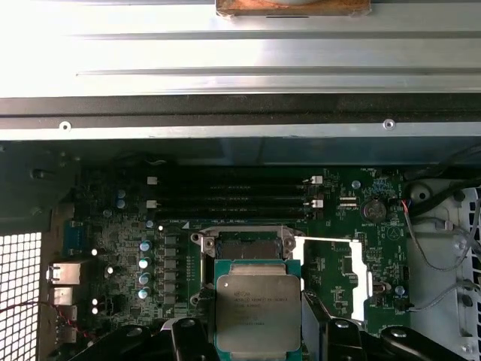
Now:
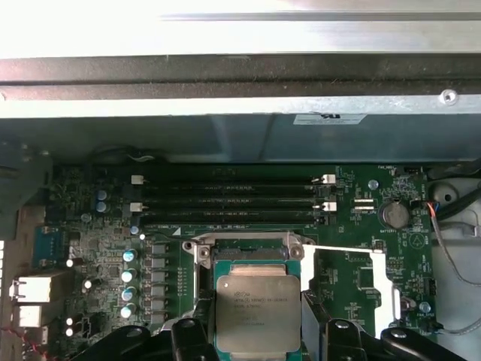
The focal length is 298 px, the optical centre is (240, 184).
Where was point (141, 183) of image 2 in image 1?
[155, 184]
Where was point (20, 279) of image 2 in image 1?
[54, 265]
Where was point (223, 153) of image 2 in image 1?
[225, 157]
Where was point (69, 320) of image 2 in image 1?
[94, 300]
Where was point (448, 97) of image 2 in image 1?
[389, 124]
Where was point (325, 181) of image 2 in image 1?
[313, 182]
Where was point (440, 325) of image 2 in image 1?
[411, 304]
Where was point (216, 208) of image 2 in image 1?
[219, 205]
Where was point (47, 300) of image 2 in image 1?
[77, 282]
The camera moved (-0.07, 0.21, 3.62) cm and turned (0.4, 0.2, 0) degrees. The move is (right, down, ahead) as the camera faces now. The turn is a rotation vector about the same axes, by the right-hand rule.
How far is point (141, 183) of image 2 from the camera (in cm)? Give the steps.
Same point in image 1: (155, 184)
Lens distortion: small
With the camera's turn undone = (155, 184) rotated by (-0.4, -0.2, 0) degrees = (154, 186)
Shift in x = 154 - 141 = 13 px
Pixels from centre = 154 - 240 = -86 px
Depth = (focal length * move right - pixels from centre * move ahead) / shift = (298 * (-0.07) - (-86) * 3.62) / 13 = (-20.86 - (-311.32)) / 13 = 290.46 / 13 = 22.3 cm
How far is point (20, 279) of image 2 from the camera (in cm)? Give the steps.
Same point in image 1: (54, 265)
Lens distortion: small
With the camera's turn undone = (54, 265) rotated by (-0.4, -0.2, 0) degrees = (52, 267)
Shift in x = 52 - 20 = 32 px
Pixels from centre = 52 - 240 = -188 px
Depth = (focal length * move right - pixels from centre * move ahead) / shift = (298 * (-0.07) - (-188) * 3.62) / 32 = (-20.86 - (-680.56)) / 32 = 659.7 / 32 = 20.6 cm
